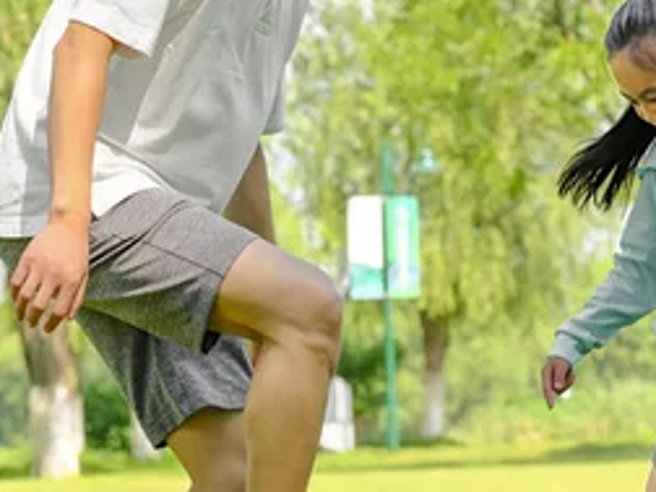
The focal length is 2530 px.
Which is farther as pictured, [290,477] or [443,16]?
[443,16]

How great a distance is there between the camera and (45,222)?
16.5ft

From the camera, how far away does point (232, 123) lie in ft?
17.2

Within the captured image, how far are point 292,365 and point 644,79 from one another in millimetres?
994

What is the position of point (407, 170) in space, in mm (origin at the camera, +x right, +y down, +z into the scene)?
(1469, -1398, 46804)

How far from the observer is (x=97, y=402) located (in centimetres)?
5515

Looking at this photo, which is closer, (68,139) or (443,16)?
(68,139)

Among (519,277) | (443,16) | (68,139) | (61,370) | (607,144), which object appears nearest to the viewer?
(68,139)

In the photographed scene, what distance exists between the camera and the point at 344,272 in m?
45.7

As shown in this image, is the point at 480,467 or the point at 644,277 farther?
the point at 480,467

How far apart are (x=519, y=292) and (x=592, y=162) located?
40.7m

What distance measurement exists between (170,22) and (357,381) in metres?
51.7

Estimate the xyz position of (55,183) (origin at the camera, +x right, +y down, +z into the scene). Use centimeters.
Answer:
(-52, -12, 488)

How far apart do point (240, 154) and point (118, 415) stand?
50134 millimetres

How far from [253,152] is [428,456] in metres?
34.3

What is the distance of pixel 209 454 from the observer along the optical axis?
5.43 m

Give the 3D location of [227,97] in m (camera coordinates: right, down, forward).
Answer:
(-0.20, -0.30, 5.20)

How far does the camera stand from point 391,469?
106ft

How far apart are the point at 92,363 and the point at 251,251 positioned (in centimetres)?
5740

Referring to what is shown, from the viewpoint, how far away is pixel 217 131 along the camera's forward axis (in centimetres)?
522

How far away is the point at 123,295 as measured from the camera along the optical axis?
504 cm

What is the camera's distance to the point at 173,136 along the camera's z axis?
17.0ft

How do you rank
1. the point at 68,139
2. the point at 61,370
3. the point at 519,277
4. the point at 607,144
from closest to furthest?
the point at 68,139 → the point at 607,144 → the point at 61,370 → the point at 519,277
